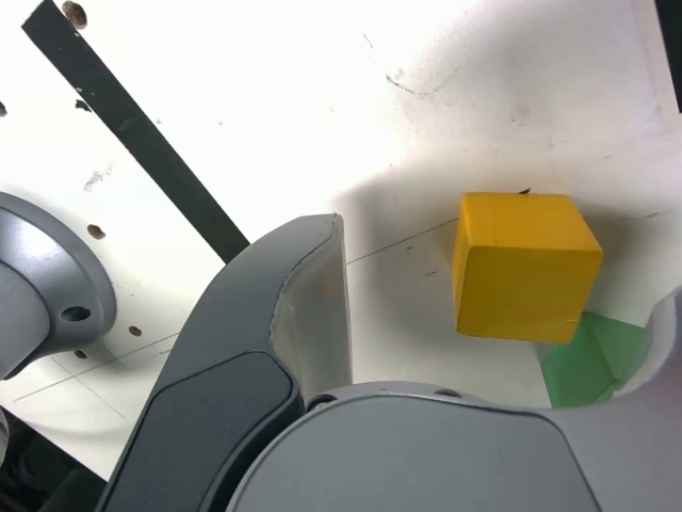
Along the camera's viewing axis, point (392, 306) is 205 millimeters out.
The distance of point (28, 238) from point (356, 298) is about 166 millimeters.
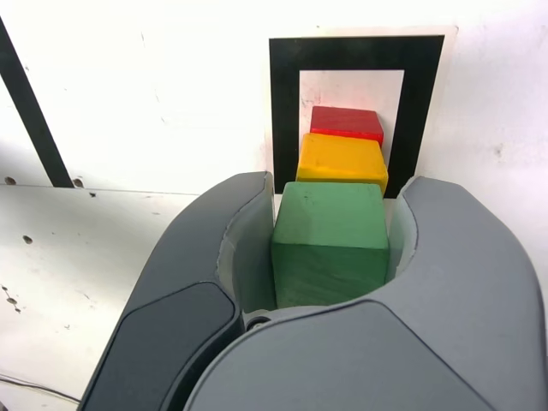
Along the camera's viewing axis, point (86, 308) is 371 millimeters out.
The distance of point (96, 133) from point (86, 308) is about 224 millimeters.
